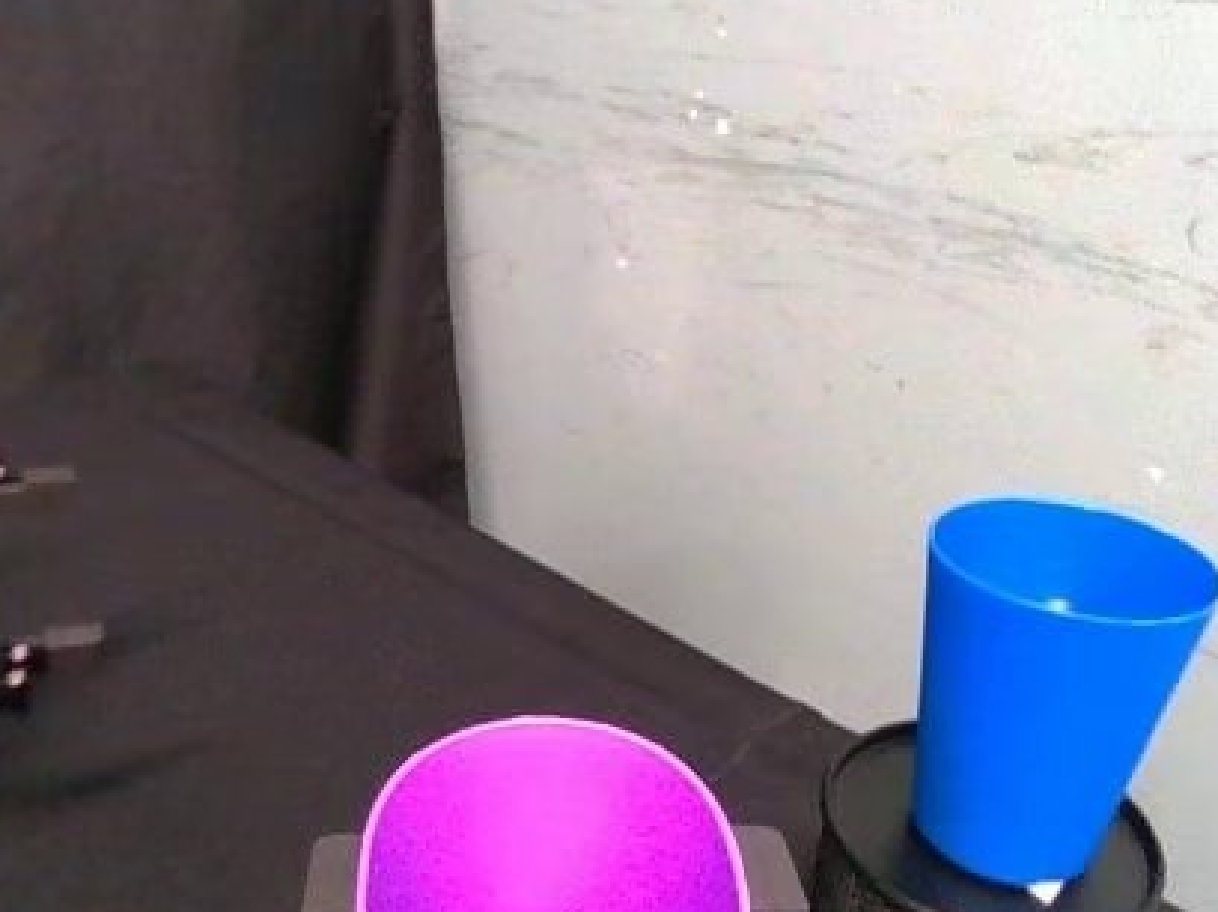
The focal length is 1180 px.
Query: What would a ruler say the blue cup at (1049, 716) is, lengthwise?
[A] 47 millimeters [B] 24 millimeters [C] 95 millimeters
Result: C
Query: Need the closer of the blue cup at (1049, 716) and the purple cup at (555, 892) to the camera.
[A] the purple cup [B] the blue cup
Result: A
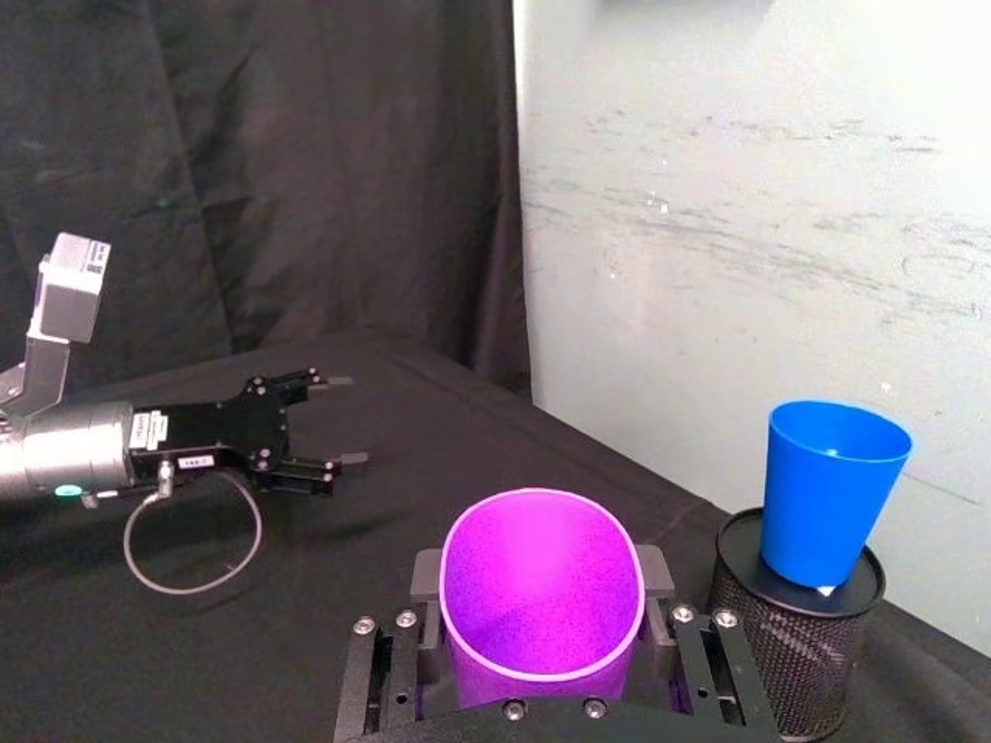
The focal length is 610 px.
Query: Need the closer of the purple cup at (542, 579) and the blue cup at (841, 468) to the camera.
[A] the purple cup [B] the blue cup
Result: A
